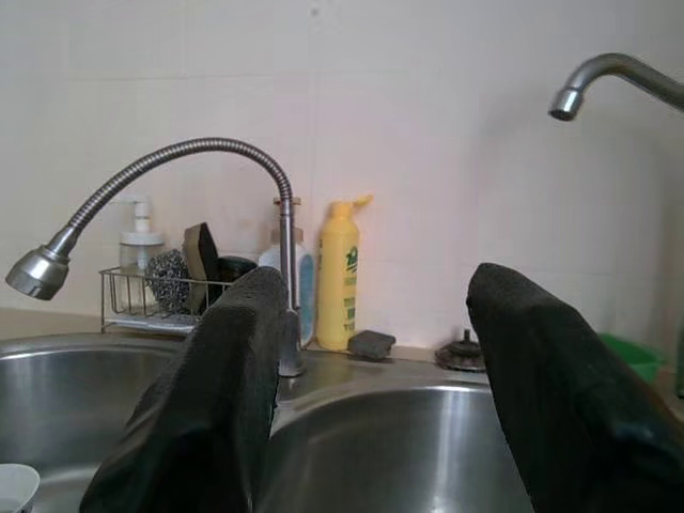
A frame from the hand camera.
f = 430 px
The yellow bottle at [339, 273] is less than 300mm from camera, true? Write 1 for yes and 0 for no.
0
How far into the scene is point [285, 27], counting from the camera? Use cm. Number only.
59.2
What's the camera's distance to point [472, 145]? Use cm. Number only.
55.4
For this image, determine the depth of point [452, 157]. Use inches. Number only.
22.0
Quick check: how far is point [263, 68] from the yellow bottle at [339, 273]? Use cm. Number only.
30.7
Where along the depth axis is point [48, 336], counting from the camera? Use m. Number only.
0.572
